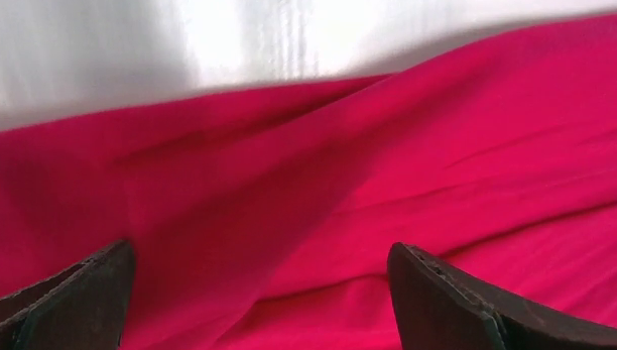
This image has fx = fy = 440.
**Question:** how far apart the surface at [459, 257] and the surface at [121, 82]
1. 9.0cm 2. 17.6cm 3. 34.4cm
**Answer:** 2.

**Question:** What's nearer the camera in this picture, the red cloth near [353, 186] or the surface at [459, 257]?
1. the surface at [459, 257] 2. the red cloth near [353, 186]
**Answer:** 2.

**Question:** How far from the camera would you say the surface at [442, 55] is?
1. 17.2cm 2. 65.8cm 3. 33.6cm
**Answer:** 1.

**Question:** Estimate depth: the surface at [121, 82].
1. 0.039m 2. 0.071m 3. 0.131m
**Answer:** 3.

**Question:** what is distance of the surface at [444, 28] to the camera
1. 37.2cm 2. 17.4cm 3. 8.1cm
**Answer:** 2.

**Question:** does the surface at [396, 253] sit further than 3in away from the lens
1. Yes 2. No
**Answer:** 1.

